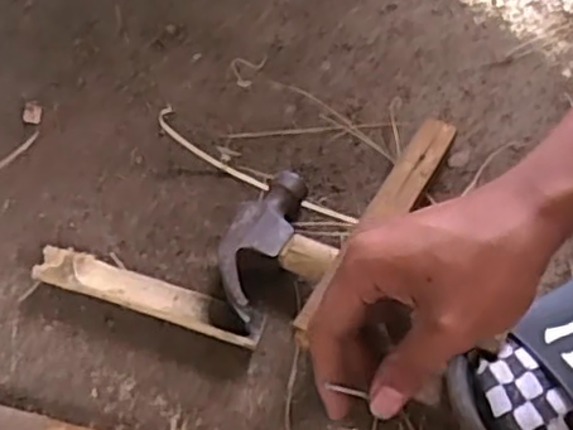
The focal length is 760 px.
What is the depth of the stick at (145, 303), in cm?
57.6
